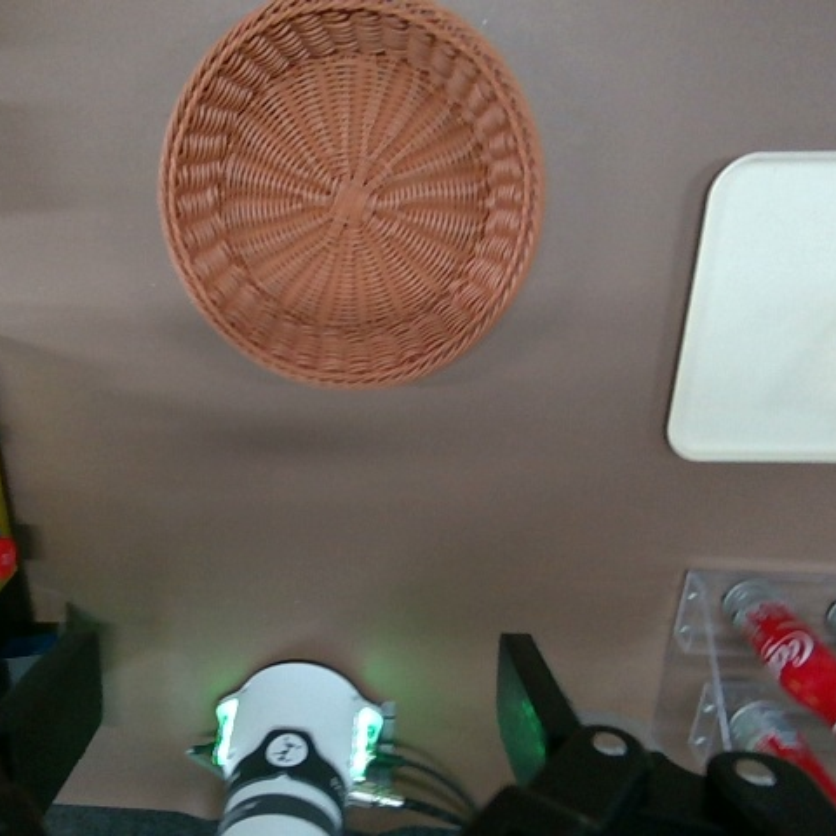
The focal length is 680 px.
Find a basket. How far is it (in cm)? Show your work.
Position in the image: (350, 183)
Endpoints: (157, 194), (544, 194)
Size in pixels = 544 - 157 = 387 px
Actual size: about 29.3 cm
Distance from the camera = focal length * actual size / size in pixels = 680 * 29.3 / 387 = 51.5 cm
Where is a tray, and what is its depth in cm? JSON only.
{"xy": [768, 333], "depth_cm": 58.6}
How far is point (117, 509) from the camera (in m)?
0.692
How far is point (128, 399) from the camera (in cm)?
64.5
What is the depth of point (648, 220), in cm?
55.7
